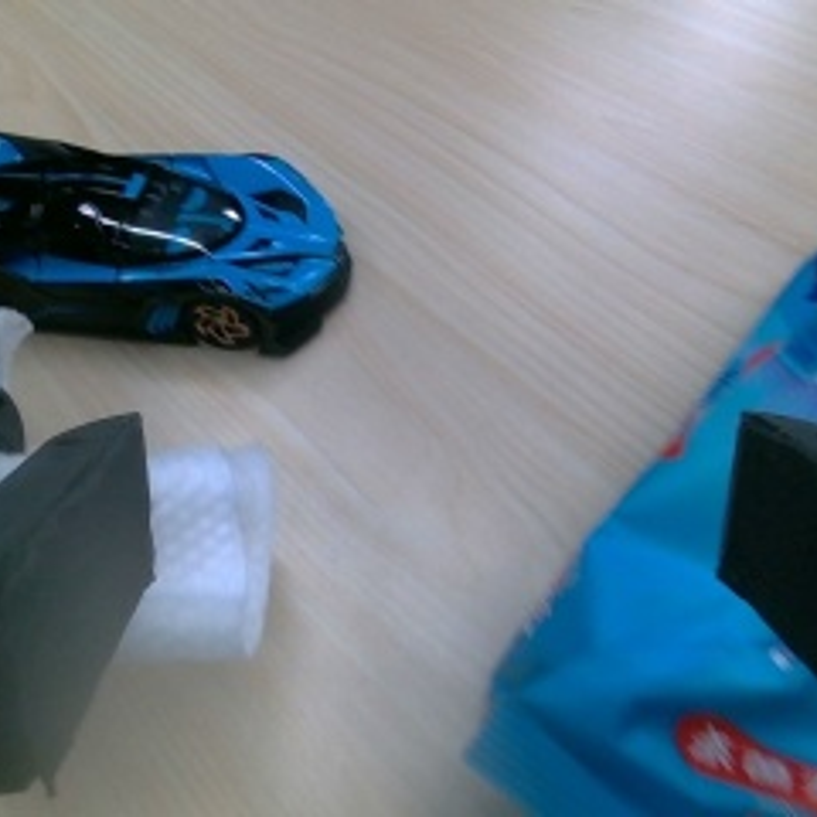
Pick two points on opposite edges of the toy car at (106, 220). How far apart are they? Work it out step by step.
Real size ≈ 5.5 cm
Edge pixels: (91, 332), (116, 156)
Size in pixels = √((116 − 91)² + (332 − 156)²) = 178 px
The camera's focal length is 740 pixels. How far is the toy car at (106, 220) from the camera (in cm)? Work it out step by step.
Distance from the camera = focal length × real size ÷ size in pixels = 740 × 5.5 ÷ 178 = 22.9 cm
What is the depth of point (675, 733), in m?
0.11
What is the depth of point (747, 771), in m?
0.11
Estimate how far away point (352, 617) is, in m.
0.17
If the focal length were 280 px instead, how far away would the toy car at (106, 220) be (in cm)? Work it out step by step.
Distance from the camera = focal length × real size ÷ size in pixels = 280 × 5.5 ÷ 178 = 8.7 cm
